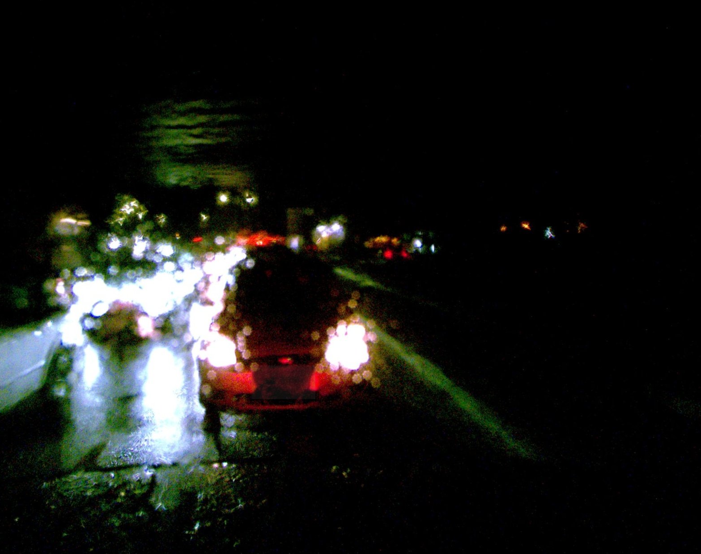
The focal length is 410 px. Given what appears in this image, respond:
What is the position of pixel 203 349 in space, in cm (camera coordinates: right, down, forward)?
(-139, 68, 373)

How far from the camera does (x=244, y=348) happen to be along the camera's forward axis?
142 inches

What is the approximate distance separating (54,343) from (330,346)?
2853mm

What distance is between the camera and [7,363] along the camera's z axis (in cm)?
316

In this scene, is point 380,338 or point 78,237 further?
point 78,237

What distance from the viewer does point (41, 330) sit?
12.3ft

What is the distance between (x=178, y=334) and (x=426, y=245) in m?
57.0

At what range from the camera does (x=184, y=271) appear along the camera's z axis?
10746 mm

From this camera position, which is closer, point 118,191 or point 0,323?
point 0,323

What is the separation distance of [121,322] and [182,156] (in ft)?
28.3

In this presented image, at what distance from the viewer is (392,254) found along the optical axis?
103ft

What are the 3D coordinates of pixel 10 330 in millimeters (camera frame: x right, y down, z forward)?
(-3179, 511, 3414)

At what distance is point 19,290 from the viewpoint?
3713 millimetres

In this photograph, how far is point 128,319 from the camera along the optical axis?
7.59 metres

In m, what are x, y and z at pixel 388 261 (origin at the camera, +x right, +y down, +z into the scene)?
(2.40, -1.09, 27.59)

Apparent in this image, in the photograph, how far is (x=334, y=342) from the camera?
3873 mm

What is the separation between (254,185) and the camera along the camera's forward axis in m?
21.4

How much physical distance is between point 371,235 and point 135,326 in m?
66.8

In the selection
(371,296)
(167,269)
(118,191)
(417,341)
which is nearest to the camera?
(417,341)

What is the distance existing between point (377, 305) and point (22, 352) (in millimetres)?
7903

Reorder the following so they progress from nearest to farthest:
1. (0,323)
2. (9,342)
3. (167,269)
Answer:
(9,342), (0,323), (167,269)

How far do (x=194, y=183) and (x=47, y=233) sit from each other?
312 inches
